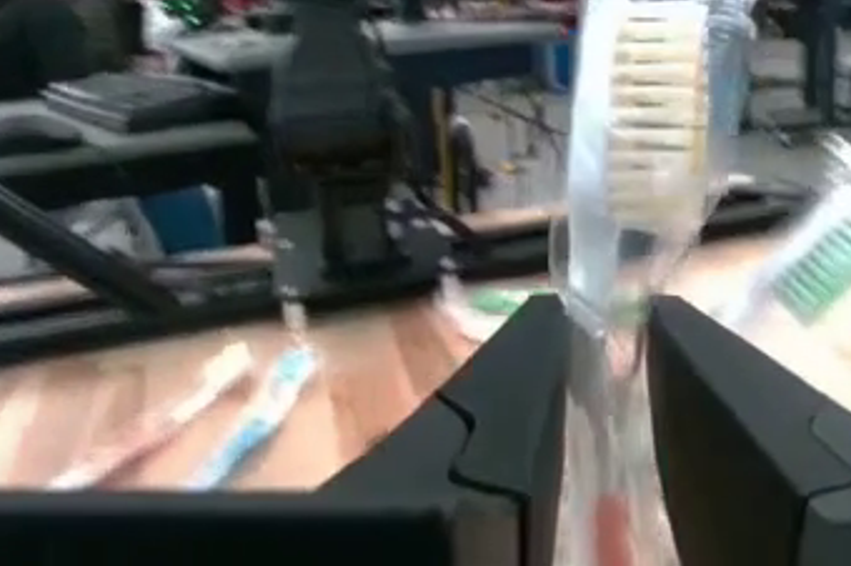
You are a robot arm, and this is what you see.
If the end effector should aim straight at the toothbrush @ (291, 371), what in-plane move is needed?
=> Left: 14.6 centimetres, down: 20.5 centimetres
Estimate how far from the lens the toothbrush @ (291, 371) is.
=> 46.1 centimetres
